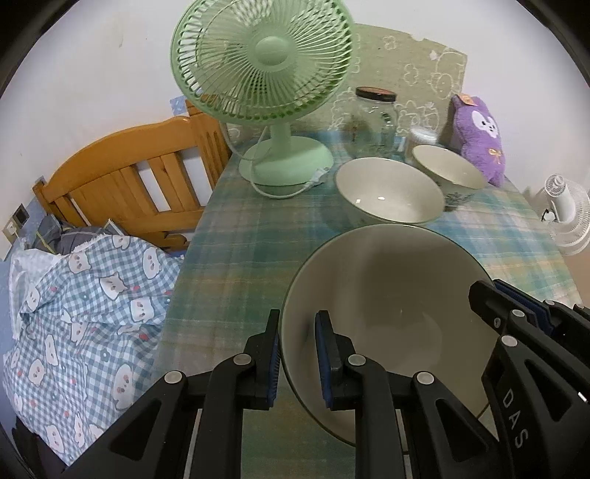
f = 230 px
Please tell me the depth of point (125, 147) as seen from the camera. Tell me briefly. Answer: Looks like 41.3 centimetres.
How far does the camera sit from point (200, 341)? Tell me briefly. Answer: Close to 19.6 centimetres.
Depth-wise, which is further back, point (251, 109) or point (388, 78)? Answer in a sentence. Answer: Point (388, 78) is farther.
